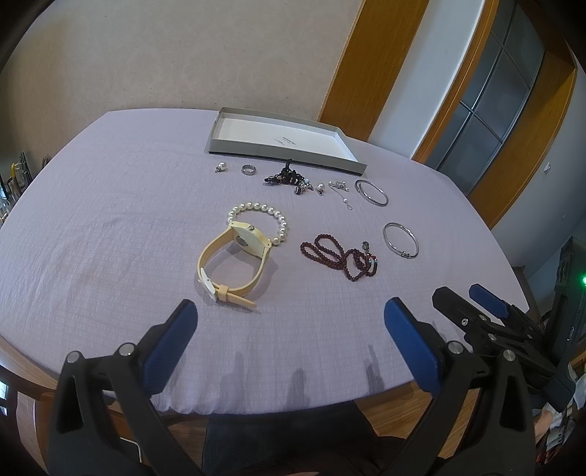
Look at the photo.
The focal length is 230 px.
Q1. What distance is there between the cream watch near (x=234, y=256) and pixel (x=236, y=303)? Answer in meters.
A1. 0.058 m

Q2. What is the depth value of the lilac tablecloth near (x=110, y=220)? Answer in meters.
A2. 0.205 m

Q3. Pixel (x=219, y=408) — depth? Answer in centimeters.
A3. 13.2 cm

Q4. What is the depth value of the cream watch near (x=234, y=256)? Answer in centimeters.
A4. 22.8 cm

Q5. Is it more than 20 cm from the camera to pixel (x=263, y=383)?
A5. No

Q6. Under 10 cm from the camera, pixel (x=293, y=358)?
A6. No

